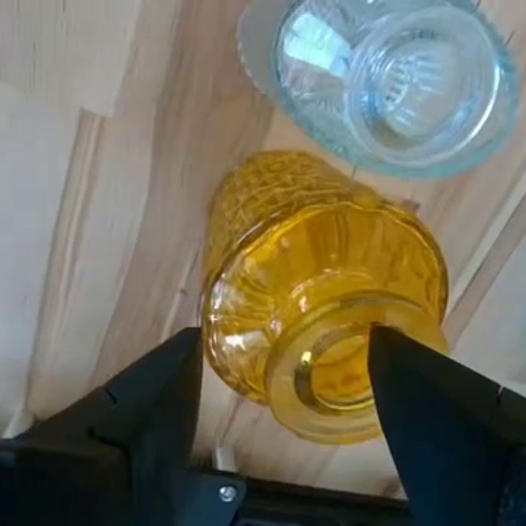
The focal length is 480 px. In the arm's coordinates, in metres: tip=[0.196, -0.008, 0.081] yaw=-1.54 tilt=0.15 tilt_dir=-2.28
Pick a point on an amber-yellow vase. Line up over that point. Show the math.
Amber-yellow vase: at (326, 263)
Where the gripper would land: (293, 347)
Gap right in the image: about 0.009 m
Gap up in the image: about 0.016 m
Image right, in the arm's axes = (cos(yaw), sin(yaw)) = (cos(-1.54), sin(-1.54)) = (0.031, -1.000)
Image up, in the arm's axes = (-sin(yaw), cos(yaw)) = (1.000, 0.031)
Move = gap right * image right + gap up * image up = 0.009 * (0.031, -1.000) + 0.016 * (1.000, 0.031) = (0.016, -0.009) m
Goal = tip + move = (0.196, -0.008) + (0.016, -0.009) = (0.212, -0.017) m
Length of the move = sqrt(0.016^2 + (-0.009)^2) = 0.018 m
Already lined up (within 0.02 m)? 0.018 < 0.02, so yes
